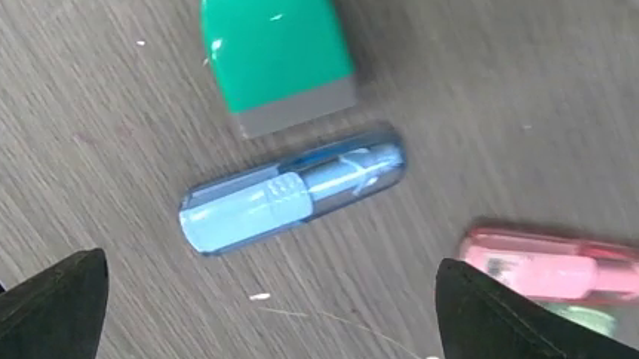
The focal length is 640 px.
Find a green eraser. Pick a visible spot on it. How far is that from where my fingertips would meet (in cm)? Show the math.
Where the fingertips would meet: pixel (266, 270), depth ≈ 14.9 cm
Green eraser: pixel (277, 54), depth ≈ 20.3 cm
Forward = object depth - fingertip depth = 20.3 - 14.9 = 5.4 cm
Right of the fingertips ≈ 0.3 cm
Down from the fingertips ≈ -6.2 cm
Distance = √(forward² + right² + down²) = √(5.4² + 0.3² + (-6.2)²) = 8.2 cm
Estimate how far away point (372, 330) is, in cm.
27.1
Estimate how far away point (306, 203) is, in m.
0.233
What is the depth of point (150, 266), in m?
0.262
